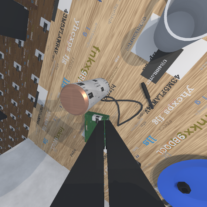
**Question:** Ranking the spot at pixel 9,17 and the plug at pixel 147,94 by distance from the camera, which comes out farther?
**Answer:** The spot at pixel 9,17.

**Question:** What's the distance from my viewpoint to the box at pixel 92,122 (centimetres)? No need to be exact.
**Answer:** Looks like 28 centimetres.

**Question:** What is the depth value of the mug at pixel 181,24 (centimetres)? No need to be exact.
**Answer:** Close to 18 centimetres.

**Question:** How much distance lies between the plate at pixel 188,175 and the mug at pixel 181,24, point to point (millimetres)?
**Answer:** About 369 millimetres, straight-line.

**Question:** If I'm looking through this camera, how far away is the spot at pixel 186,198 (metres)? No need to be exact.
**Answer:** It's about 0.29 metres away.

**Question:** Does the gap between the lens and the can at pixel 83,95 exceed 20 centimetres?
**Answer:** no

